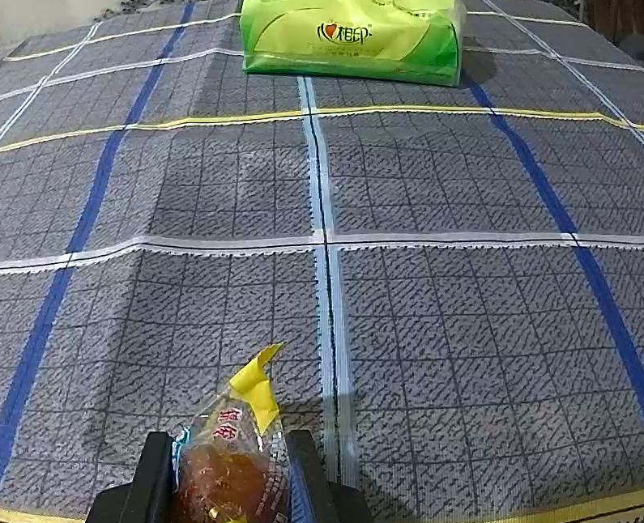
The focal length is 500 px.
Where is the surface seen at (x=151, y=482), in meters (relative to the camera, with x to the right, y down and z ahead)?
(-0.030, 0.040, 0.080)

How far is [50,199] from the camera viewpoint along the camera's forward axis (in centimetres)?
24.3

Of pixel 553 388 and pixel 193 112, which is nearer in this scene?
pixel 553 388

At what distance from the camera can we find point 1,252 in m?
0.213

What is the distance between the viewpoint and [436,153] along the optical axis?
0.259m

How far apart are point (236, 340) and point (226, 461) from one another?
3.35 inches

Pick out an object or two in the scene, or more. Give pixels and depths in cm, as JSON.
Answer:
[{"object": "blue-grey plaid cloth", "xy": [467, 321], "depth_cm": 17.7}, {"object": "green tissue pack", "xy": [350, 21], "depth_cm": 30.1}, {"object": "candy", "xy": [232, 474], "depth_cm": 8.7}]

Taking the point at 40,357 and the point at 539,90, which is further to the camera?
the point at 539,90

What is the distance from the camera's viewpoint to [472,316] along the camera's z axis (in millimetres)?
179

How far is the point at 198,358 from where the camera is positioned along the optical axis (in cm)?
16.6

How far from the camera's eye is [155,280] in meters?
0.194

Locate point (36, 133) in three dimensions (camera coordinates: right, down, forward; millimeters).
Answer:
(-197, -97, 306)

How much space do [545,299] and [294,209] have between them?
0.377ft

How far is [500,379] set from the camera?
159 mm

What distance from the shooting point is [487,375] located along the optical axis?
0.160 m

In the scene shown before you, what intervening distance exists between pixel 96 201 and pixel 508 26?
42.7 cm

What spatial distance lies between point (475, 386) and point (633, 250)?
121mm

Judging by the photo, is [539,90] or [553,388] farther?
[539,90]
